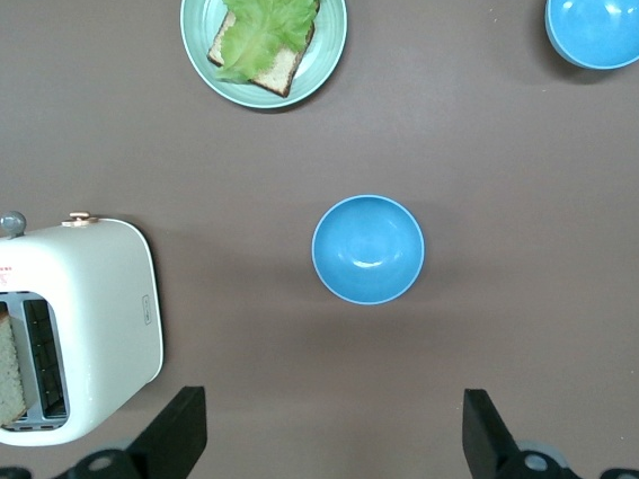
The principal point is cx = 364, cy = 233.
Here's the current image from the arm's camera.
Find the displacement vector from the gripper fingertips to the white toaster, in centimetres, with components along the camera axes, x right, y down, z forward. (-27.3, -0.3, 26.7)
